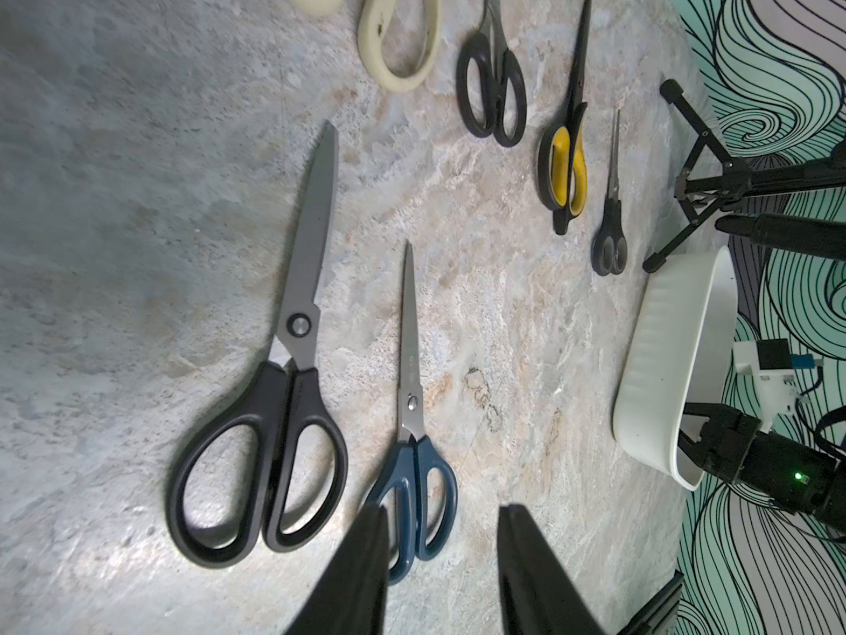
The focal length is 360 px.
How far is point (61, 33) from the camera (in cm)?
10.5
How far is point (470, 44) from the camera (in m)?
0.204
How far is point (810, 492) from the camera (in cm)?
32.7
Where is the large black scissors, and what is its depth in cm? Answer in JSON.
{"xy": [279, 404], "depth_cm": 14.7}
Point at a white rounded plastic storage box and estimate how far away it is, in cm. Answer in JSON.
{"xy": [678, 361], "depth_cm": 36.4}
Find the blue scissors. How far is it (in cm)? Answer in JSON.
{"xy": [412, 458], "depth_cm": 20.0}
